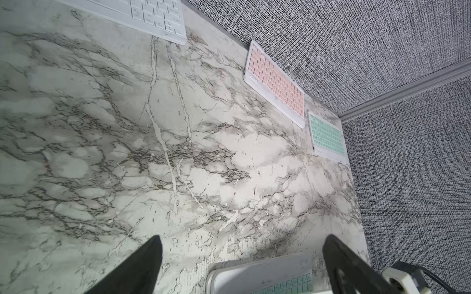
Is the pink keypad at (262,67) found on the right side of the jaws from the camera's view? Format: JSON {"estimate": true}
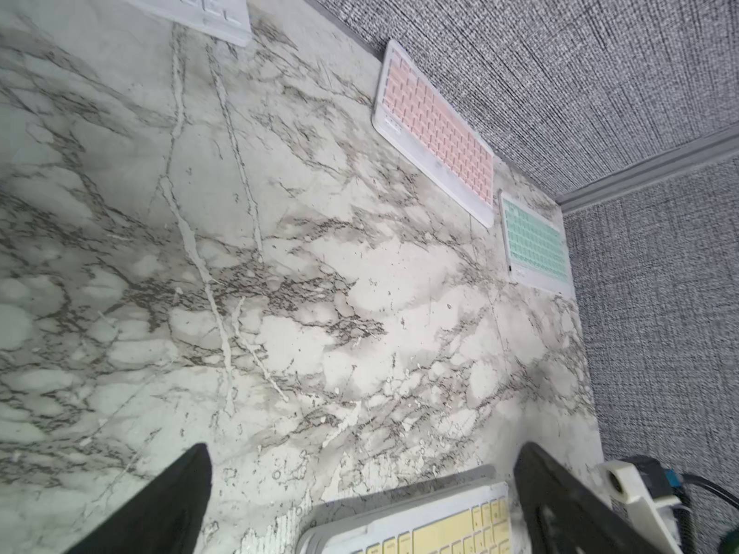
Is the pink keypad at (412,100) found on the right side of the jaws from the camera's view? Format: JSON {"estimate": true}
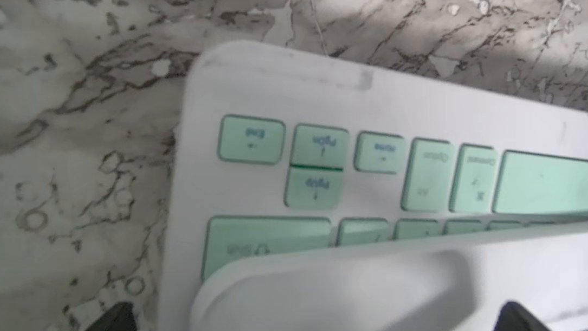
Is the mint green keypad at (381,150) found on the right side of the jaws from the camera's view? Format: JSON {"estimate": true}
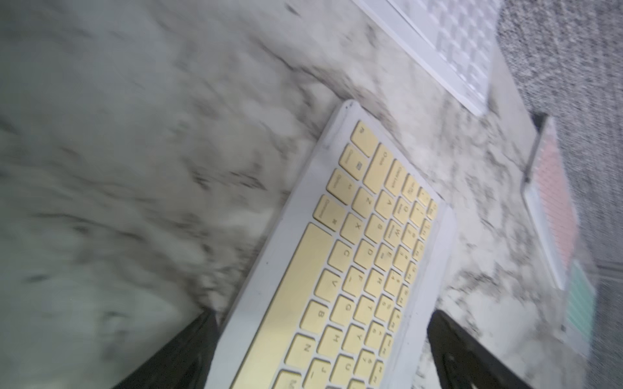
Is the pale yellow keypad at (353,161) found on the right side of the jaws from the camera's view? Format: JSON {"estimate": true}
